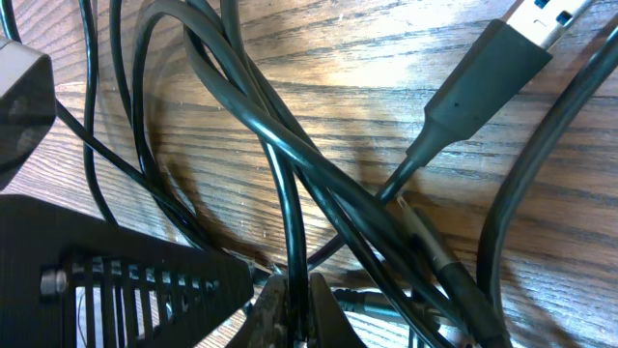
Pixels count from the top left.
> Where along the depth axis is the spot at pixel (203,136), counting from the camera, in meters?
It's roughly 0.140 meters from the lens.
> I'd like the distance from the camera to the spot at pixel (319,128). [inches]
About 4.3 inches.
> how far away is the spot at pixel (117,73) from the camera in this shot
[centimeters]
Close to 15.6 centimeters.
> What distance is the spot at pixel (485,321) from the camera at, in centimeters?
Approximately 7.3 centimeters.
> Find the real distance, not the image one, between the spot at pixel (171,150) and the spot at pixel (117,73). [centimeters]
Somewhere around 4.8 centimeters.
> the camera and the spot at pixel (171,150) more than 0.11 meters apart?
yes
